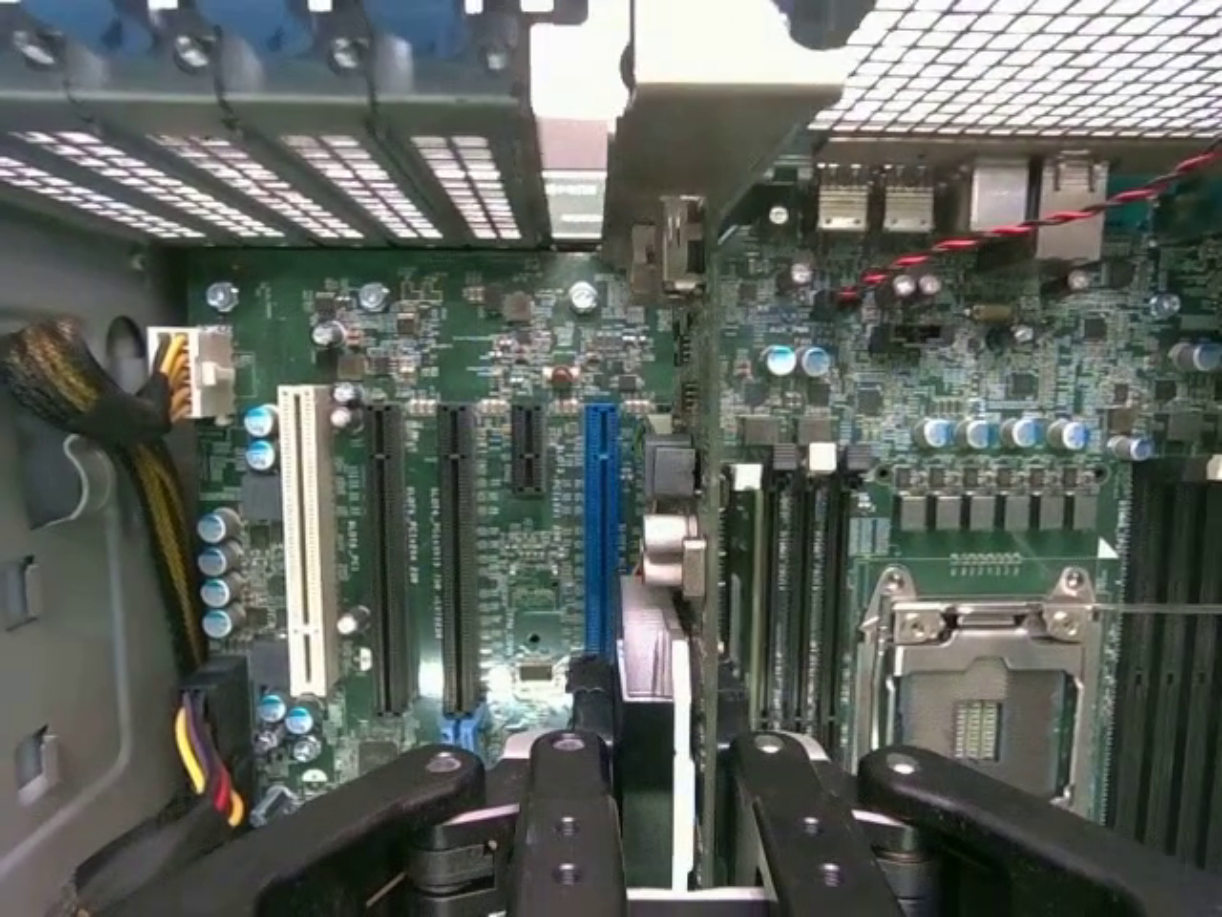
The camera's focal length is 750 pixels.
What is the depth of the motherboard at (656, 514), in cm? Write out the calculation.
Actual size: about 27.1 cm
Edge pixels: (201, 517), (1132, 511)
Apparent size = sqrt((1132 - 201)^2 + (517 - 511)^2) = 931 px
Distance = focal length * actual size / apparent size = 750 * 27.1 / 931 = 21.8 cm
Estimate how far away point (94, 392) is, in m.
0.147
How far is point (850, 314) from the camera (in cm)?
21.5
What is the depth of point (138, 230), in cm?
18.2
